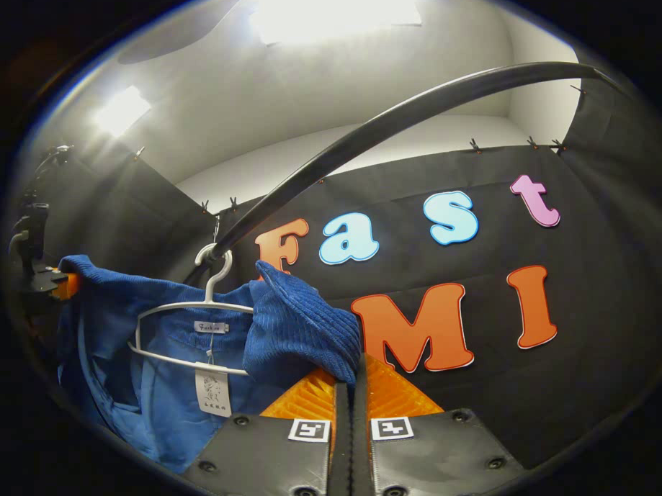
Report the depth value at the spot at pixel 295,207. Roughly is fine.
116 cm
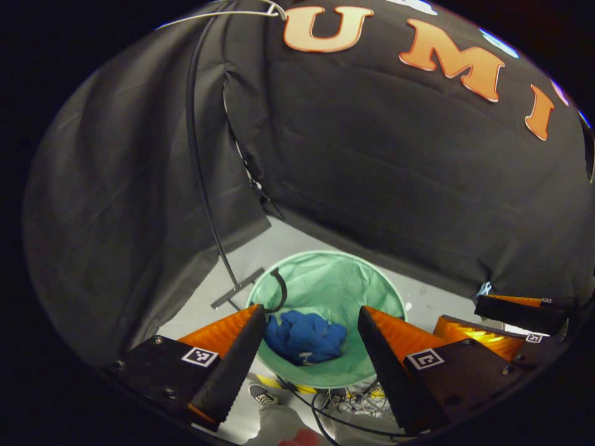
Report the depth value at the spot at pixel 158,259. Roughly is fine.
62 cm
